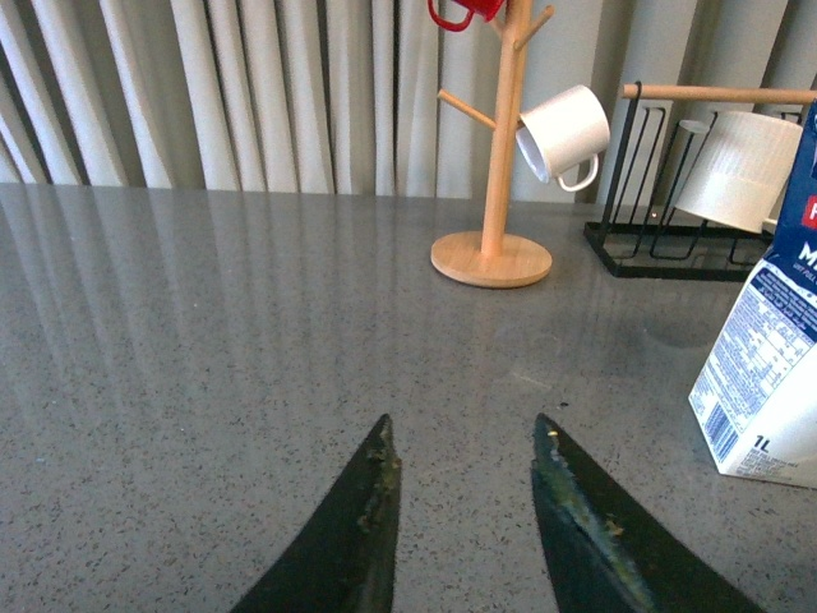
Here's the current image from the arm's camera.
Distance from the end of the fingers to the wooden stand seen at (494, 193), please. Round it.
Right now, the wooden stand is 17 in from the gripper tips.
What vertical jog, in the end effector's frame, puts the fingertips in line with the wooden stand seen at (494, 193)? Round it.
The gripper's vertical error to the wooden stand seen at (494, 193), expressed in its own frame, is 3 in down.
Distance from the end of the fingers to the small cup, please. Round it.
Right now, the small cup is 16 in from the gripper tips.
